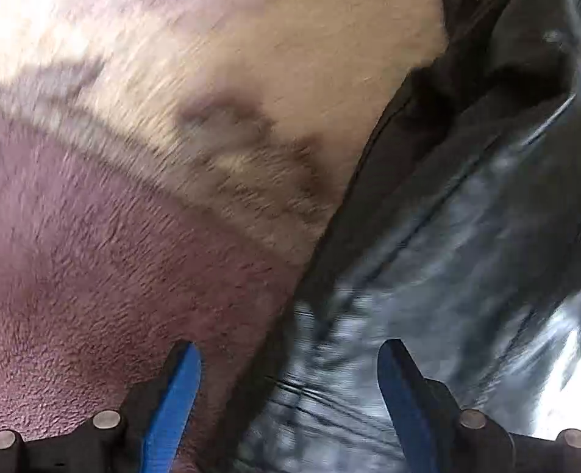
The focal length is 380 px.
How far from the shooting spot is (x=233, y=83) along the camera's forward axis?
0.556 ft

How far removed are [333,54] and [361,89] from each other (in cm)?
2.4

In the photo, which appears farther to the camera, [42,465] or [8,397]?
[8,397]

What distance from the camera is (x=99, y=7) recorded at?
0.15 metres

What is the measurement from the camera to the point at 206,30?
6.50 inches

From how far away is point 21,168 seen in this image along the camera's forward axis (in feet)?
0.47

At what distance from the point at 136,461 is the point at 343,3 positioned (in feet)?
0.75

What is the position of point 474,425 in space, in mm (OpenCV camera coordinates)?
(42, 43, 70)

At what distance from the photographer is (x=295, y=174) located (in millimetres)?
178

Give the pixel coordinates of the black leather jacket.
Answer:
(460, 273)

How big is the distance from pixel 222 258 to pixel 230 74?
89mm

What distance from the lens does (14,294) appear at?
0.14m

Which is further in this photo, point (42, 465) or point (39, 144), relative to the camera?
point (39, 144)

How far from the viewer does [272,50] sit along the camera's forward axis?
174 millimetres

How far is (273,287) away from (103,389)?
10.0 centimetres

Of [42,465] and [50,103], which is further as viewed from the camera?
[50,103]

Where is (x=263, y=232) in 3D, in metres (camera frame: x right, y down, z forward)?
(-0.013, -0.002, 0.175)

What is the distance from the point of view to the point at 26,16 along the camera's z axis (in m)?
0.14
